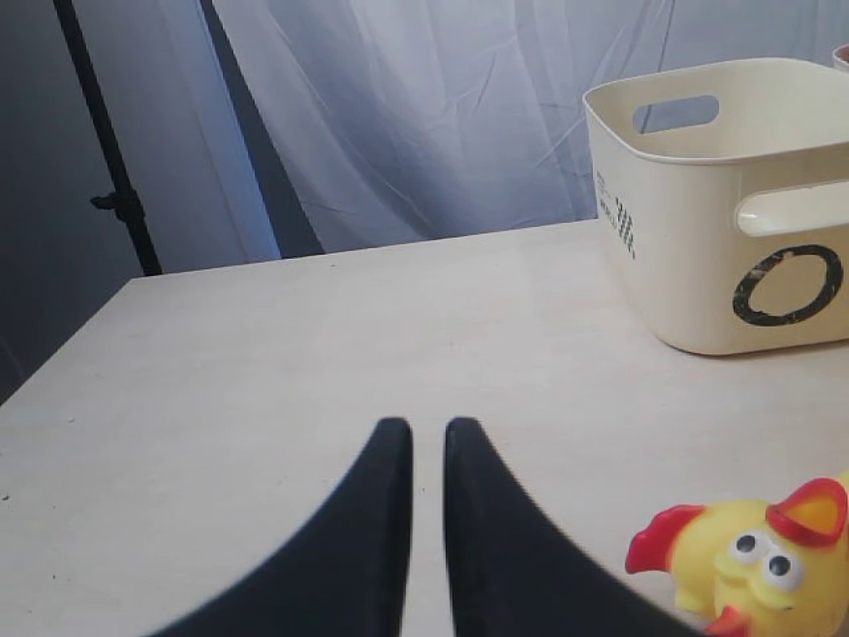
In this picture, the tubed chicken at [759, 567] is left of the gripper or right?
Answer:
Right
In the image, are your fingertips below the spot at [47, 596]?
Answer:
No
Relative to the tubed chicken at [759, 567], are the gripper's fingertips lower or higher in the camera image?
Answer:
Higher
